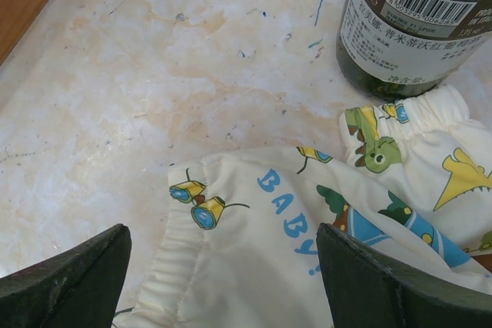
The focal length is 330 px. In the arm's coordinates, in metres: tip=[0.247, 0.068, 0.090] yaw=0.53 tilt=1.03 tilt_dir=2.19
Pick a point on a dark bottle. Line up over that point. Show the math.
Dark bottle: pixel (407, 40)
Spot straight below the gripper: (237, 233)
Error right in the image ≈ 0.083 m
Error up in the image ≈ 0.085 m
Image right, in the arm's axes = (cos(yaw), sin(yaw)) = (cos(0.53), sin(0.53)) = (0.863, 0.506)
Image up, in the arm's axes = (-sin(yaw), cos(yaw)) = (-0.506, 0.863)
Move = error right * image right + error up * image up = 0.083 * (0.863, 0.506) + 0.085 * (-0.506, 0.863) = (0.029, 0.115) m
Goal = tip + move = (0.247, 0.068) + (0.029, 0.115) = (0.276, 0.183) m
Distance to move = sqrt(0.029^2 + 0.115^2) = 0.119 m
Lined up already (within 0.02 m)? 0.119 >= 0.02, so no
